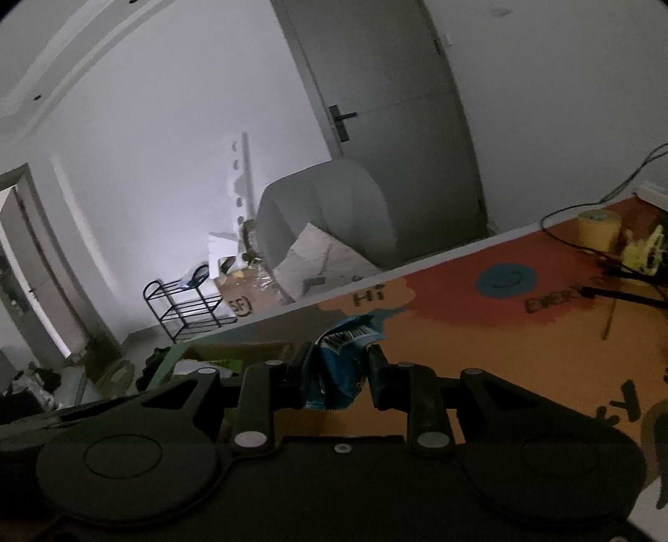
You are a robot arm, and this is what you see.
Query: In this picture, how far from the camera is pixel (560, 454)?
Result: 4.3 centimeters
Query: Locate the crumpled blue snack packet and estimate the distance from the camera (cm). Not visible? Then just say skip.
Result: (345, 359), 12.1 centimeters
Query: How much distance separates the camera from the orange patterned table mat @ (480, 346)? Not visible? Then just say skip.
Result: 32.4 centimeters
